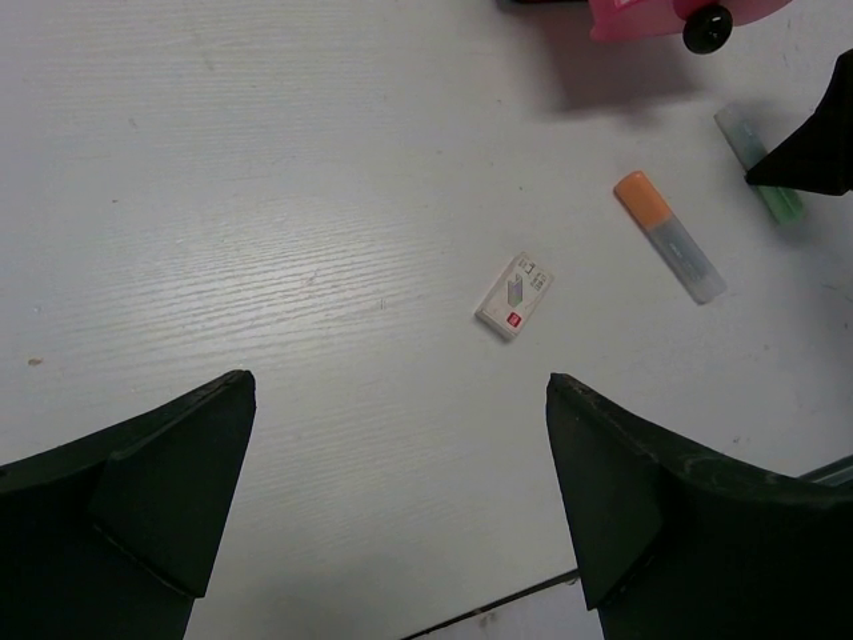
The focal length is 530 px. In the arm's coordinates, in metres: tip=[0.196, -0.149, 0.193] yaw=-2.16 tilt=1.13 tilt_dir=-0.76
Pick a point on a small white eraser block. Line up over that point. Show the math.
Small white eraser block: pixel (511, 303)
Where the gripper would land: (313, 413)
Error right in the picture ≈ 0.127 m
Error up in the picture ≈ 0.074 m
Picture right, in the arm's axes = (cos(yaw), sin(yaw)) = (cos(-2.16), sin(-2.16)) = (-0.556, -0.831)
Picture up, in the arm's axes = (-sin(yaw), cos(yaw)) = (0.831, -0.556)
Move = error right × picture right + error up × picture up = 0.127 × (-0.556, -0.831) + 0.074 × (0.831, -0.556) = (-0.009, -0.147) m
Goal = tip + move = (0.196, -0.149) + (-0.009, -0.147) = (0.187, -0.296) m
Length of the move = √((-0.009)² + (-0.147)²) = 0.147 m
Already lined up (within 0.02 m)? 0.147 ≥ 0.02, so no
